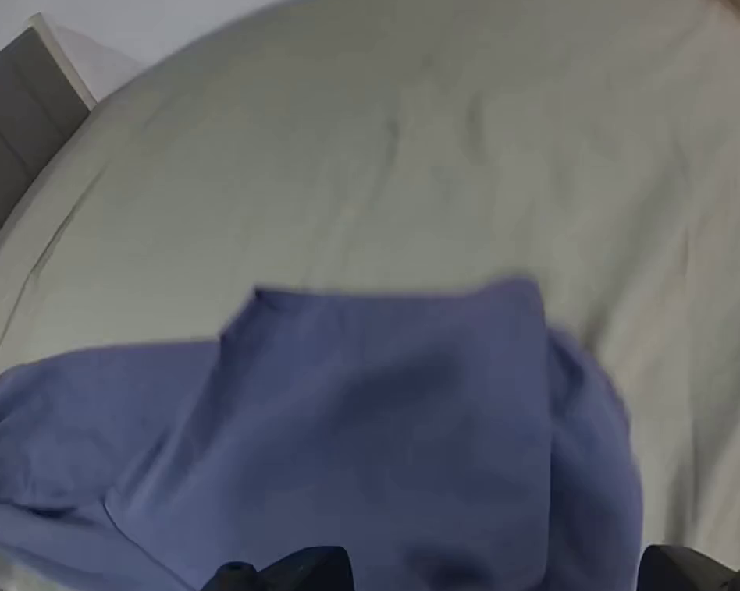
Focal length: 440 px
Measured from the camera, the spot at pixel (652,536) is 12.8 cm away.
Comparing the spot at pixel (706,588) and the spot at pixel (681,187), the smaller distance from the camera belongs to the spot at pixel (706,588).
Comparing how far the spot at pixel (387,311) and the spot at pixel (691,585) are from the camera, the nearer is the spot at pixel (691,585).
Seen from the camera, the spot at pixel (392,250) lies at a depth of 26.6 cm.
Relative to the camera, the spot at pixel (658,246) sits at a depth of 20.6 cm.
